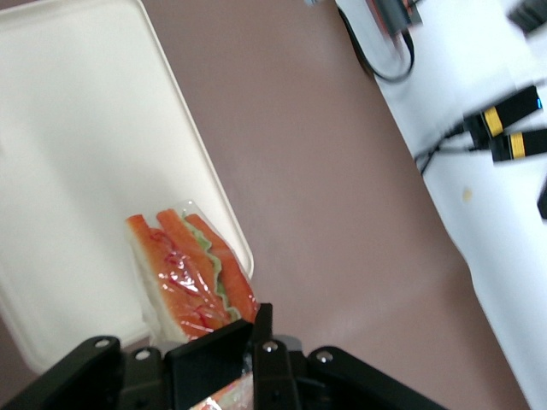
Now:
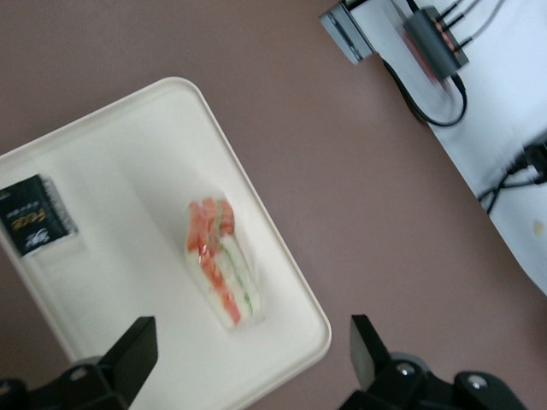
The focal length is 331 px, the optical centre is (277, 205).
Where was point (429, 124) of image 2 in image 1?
[375, 77]
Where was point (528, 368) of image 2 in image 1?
[439, 323]
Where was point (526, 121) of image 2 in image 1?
[468, 91]
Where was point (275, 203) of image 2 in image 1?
[211, 134]
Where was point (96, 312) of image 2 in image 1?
[5, 220]
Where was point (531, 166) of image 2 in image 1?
[467, 133]
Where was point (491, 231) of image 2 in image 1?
[422, 191]
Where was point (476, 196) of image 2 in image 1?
[413, 156]
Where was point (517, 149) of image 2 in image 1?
[457, 116]
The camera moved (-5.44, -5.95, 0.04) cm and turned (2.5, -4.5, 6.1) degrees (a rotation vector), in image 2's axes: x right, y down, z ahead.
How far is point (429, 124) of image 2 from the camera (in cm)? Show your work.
Match in image 1: (375, 77)
Lens distortion: small
Corrected for the turn = (375, 77) rotated by (-2.5, 4.5, -6.1) degrees = (388, 79)
Shift in y = 79 - 124 = -45 px
Pixels from centre = 79 - 205 = -126 px
Depth = (focal length · move down - pixels from centre · move ahead) / shift = (331 · (-5.95) - (-126) · 0.04) / (-45) = (-1969.45 - (-5.04)) / (-45) = -1964.41 / (-45) = 43.7 cm
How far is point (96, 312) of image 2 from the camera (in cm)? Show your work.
Match in image 1: (5, 220)
Lens distortion: small
Corrected for the turn = (5, 220) rotated by (-2.5, 4.5, -6.1) degrees = (48, 259)
Shift in y = 259 - 312 = -53 px
Pixels from centre = 259 - 205 = 54 px
Depth = (focal length · move down - pixels from centre · move ahead) / shift = (331 · (-5.95) - 54 · 0.04) / (-53) = (-1969.45 - 2.16) / (-53) = -1971.61 / (-53) = 37.2 cm
